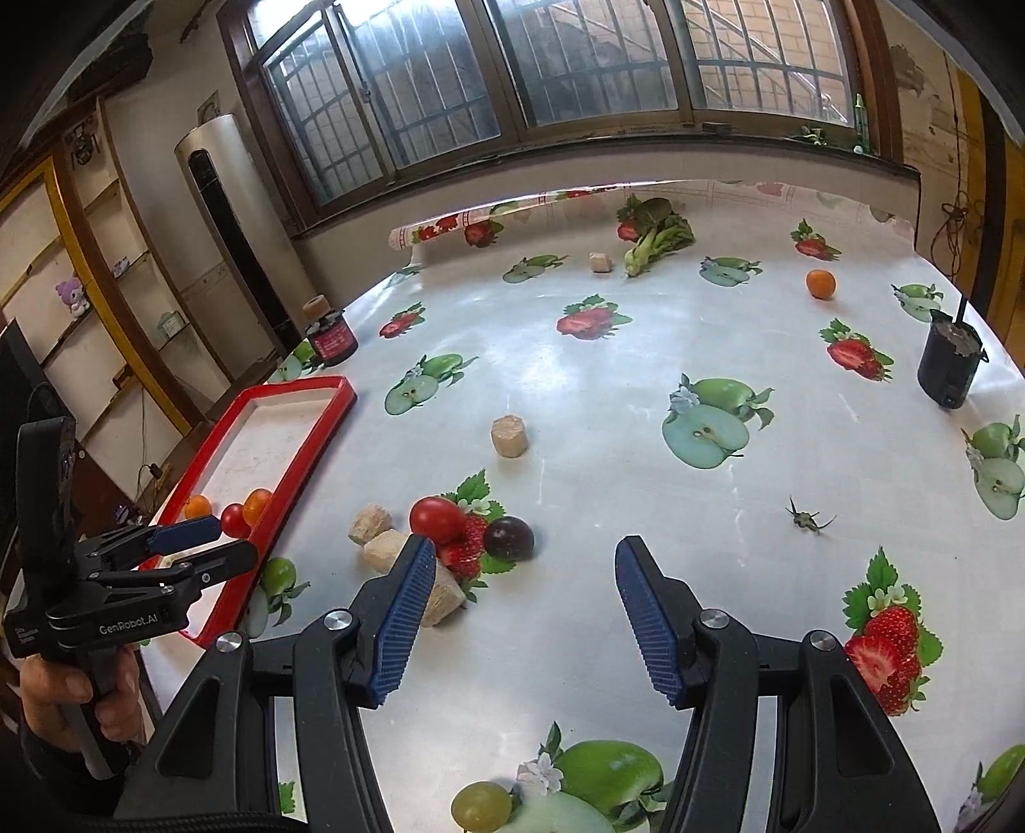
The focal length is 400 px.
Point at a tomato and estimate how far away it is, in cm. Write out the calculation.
Position in the image: (435, 519)
Opposite edges: (412, 506), (462, 532)
Apparent size = √((462 − 412)² + (532 − 506)²) = 56 px
Actual size ≈ 3.5 cm
Distance = focal length × actual size ÷ apparent size = 400 × 3.5 ÷ 56 = 25.0 cm
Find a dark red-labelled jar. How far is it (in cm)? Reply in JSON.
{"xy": [328, 334], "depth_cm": 45.8}
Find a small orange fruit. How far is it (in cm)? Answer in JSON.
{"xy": [820, 282], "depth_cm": 30.5}
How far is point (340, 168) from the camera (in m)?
1.611
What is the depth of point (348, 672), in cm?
6.4
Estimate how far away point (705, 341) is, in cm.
31.4
